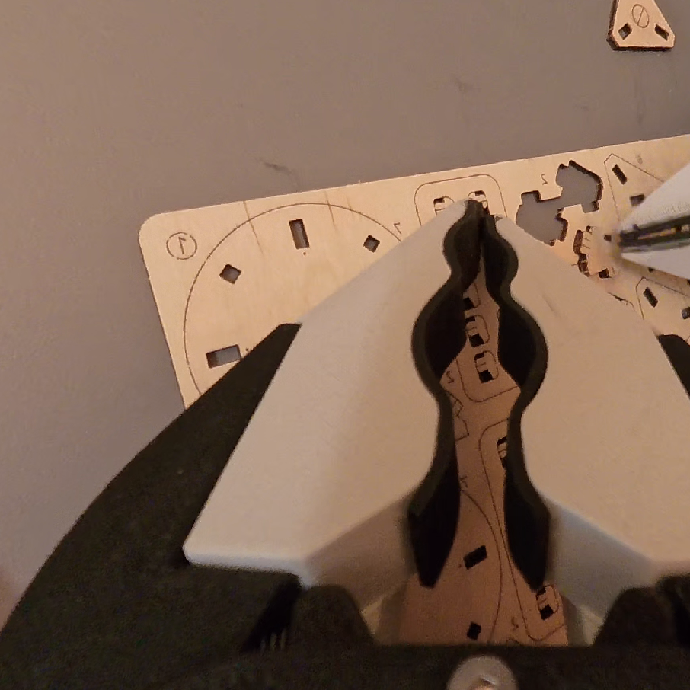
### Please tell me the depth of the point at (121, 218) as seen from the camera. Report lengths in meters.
approximately 0.126 m

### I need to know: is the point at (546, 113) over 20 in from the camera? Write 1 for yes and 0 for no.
0

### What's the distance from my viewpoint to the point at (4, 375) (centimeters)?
approximately 12.1 cm

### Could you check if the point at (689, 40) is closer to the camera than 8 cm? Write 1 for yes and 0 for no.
0

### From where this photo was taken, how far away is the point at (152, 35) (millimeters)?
approximately 127 mm

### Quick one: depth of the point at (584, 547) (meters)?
approximately 0.067 m

